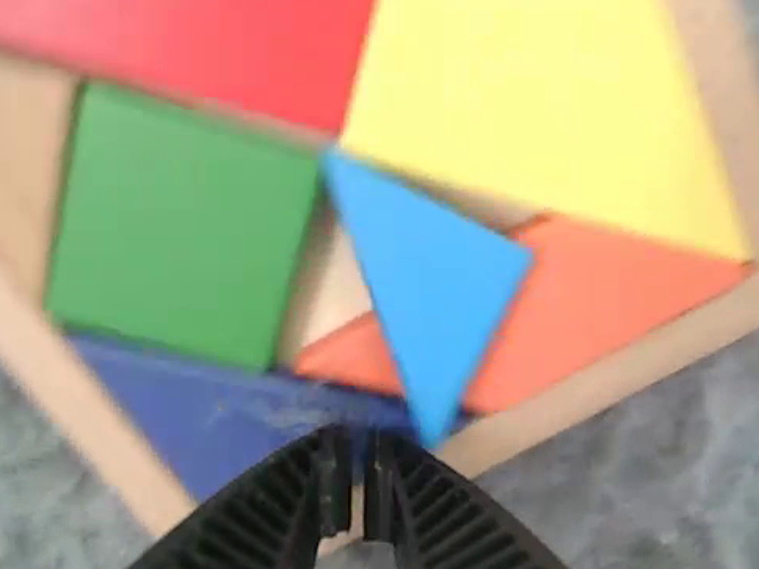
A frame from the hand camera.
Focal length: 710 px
Operator: More than 2.1 cm wide: is that true of the green square? True or false?
Robot: True
Operator: How far does the green square at (x=176, y=226) sit from the light blue triangle at (x=425, y=281) (cm)?
Robot: Approx. 3.8 cm
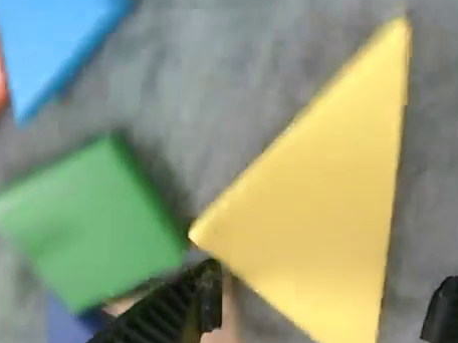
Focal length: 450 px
Operator: How far does the yellow triangle at (x=326, y=202) sit from the green square at (x=85, y=222) (cm)?
Robot: Approx. 5.8 cm
